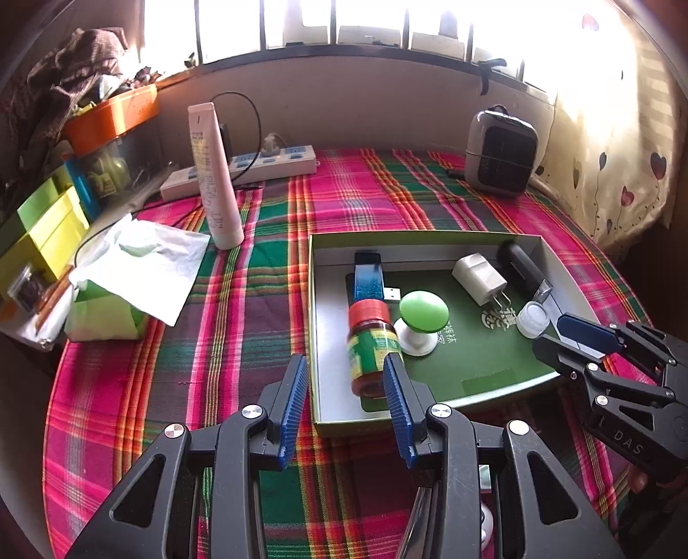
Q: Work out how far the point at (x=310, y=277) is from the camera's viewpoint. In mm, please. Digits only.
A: 174
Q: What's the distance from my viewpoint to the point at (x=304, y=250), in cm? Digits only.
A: 24.8
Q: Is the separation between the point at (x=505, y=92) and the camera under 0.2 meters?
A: No
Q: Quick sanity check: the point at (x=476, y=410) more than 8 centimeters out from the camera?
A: Yes
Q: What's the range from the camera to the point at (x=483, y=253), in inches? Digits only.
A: 9.2
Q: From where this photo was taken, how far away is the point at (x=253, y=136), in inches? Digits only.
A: 18.1
